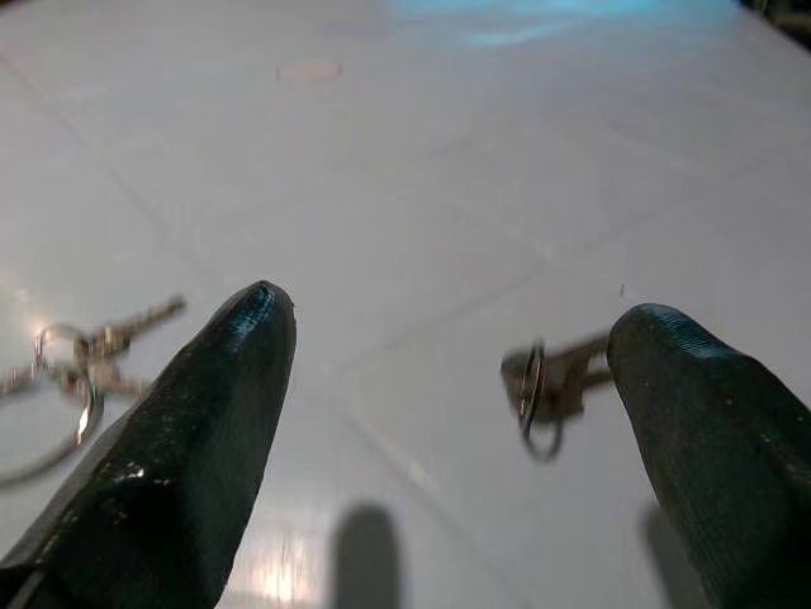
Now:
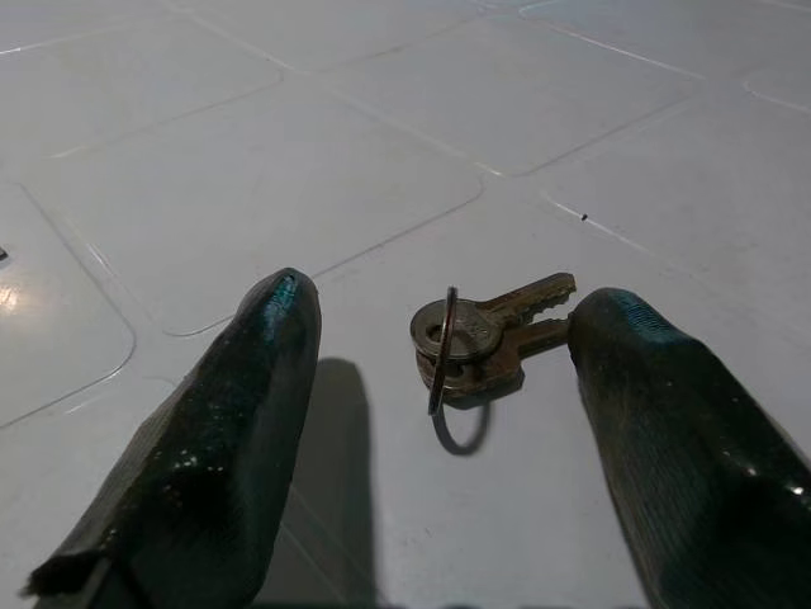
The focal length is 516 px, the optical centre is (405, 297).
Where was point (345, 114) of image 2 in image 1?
[425, 197]
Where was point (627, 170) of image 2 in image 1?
[654, 252]
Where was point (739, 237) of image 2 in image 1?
[742, 309]
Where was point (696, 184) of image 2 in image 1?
[708, 265]
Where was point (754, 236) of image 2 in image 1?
[753, 309]
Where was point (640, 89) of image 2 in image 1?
[661, 180]
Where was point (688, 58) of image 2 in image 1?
[700, 153]
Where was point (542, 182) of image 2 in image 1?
[588, 260]
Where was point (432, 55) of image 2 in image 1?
[489, 145]
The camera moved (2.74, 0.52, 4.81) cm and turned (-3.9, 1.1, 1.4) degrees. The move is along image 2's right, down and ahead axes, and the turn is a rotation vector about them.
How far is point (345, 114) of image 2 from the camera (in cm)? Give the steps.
In image 1: (425, 197)
Lens distortion: small
Corrected for the turn = (425, 197) rotated by (3.9, -1.1, -1.4) degrees = (412, 160)
Disparity in x = 412 - 345 = 67 px
Pixels from centre = 412 - 405 = 7 px
Depth = (focal length · move right - pixels from centre · move ahead) / disparity = (516 · 2.74 - 7 · 4.81) / 67 = (1413.84 - 33.67) / 67 = 1380.17 / 67 = 20.6 cm
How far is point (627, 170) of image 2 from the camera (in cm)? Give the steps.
In image 1: (654, 252)
Lens distortion: small
Corrected for the turn = (654, 252) rotated by (3.9, -1.1, -1.4) degrees = (642, 211)
Disparity in y = 211 - 170 = 41 px
Pixels from centre = 211 - 297 = -86 px
Depth = (focal length · move down - pixels from centre · move ahead) / disparity = (516 · 0.52 - (-86) · 4.81) / 41 = (268.32 - (-413.66)) / 41 = 681.98 / 41 = 16.6 cm
